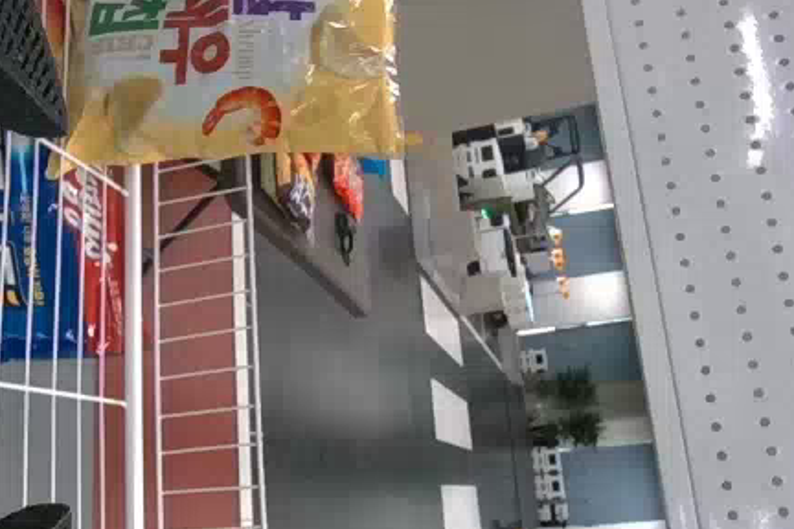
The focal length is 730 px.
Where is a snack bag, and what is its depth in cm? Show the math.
Pixel: (232, 37)
Edges: (70, 39), (393, 29)
Apparent size = √((393 - 70)² + (39 - 29)²) = 323 px
Real size ≈ 21.8 cm
Depth = focal length × real size / apparent size = 730 × 21.8 / 323 = 49.3 cm
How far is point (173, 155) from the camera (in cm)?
47.9
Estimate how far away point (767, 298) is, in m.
0.41
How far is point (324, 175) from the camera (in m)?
1.63
